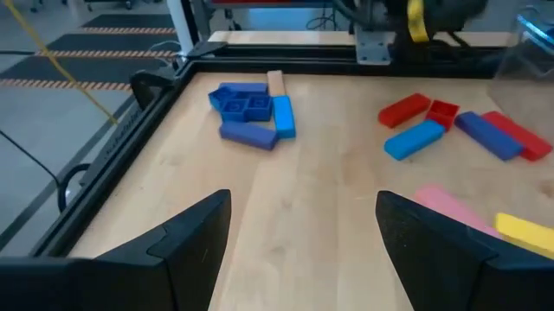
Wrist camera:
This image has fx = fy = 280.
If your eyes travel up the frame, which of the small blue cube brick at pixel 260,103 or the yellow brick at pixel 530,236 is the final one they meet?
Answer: The small blue cube brick
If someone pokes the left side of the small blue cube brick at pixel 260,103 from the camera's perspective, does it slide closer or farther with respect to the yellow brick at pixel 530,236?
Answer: Closer
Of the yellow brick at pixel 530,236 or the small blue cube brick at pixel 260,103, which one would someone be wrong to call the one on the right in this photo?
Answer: The small blue cube brick
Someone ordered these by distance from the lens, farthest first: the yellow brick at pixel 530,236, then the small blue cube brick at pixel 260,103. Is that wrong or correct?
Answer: Wrong
